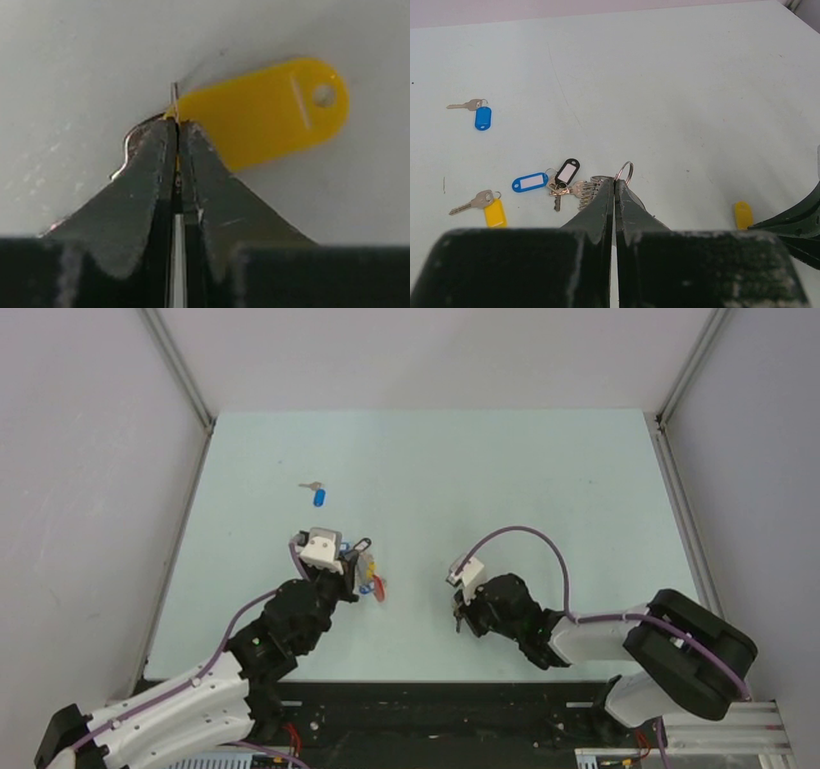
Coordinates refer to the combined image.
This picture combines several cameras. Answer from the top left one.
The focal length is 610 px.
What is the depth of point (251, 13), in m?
0.163
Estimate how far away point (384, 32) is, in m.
0.163
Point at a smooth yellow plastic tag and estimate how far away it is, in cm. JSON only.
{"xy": [266, 108], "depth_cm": 15.6}
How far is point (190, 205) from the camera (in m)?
0.094
